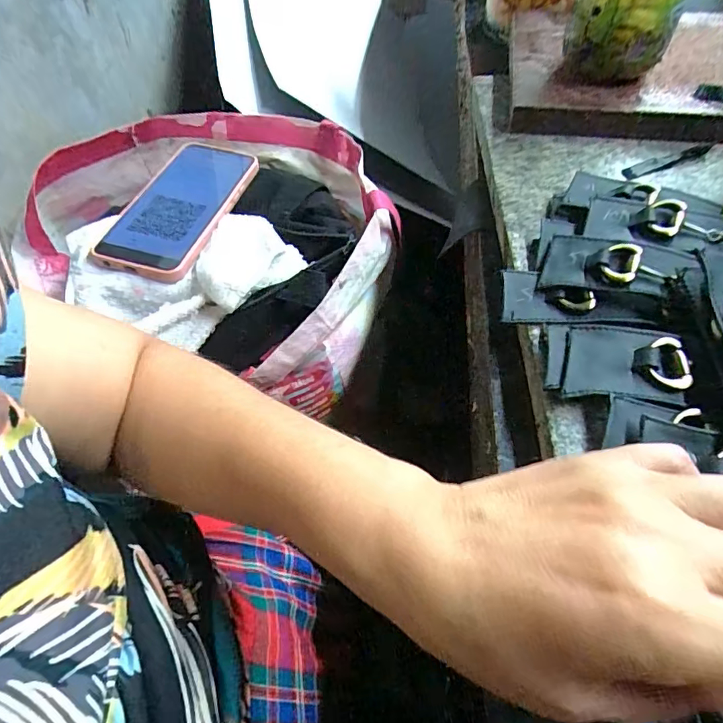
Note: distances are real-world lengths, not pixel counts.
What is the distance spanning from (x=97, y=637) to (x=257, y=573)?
5.51 inches

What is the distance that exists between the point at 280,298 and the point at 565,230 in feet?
0.672

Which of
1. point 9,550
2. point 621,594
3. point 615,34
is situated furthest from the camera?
point 615,34

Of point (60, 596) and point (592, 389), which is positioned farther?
point (592, 389)

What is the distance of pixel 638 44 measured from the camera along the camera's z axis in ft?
1.080

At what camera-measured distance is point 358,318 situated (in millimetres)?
422

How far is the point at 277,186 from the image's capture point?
44.6 cm

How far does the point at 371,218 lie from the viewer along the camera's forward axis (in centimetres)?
39.3

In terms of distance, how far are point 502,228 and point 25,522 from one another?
299 millimetres

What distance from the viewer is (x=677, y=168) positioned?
0.331 meters

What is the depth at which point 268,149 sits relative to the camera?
50.2 centimetres

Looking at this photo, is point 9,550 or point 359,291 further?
point 359,291

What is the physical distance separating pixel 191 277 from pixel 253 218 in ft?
0.254

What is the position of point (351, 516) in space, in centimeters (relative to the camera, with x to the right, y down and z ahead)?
(-0.4, 5.7, 17.6)

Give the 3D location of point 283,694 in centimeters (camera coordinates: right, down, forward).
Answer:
(-4.4, 18.9, 27.0)

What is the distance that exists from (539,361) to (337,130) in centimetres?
33.4

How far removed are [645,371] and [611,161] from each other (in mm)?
194

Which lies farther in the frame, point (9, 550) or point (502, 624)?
point (9, 550)

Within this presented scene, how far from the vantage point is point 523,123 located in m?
0.358

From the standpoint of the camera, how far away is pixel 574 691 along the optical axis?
134 mm

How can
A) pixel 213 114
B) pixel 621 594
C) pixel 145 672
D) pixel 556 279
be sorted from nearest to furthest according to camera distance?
1. pixel 621 594
2. pixel 145 672
3. pixel 556 279
4. pixel 213 114

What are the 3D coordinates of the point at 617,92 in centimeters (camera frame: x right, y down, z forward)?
(19.4, -20.3, 35.9)

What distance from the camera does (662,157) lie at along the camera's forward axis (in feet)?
1.109
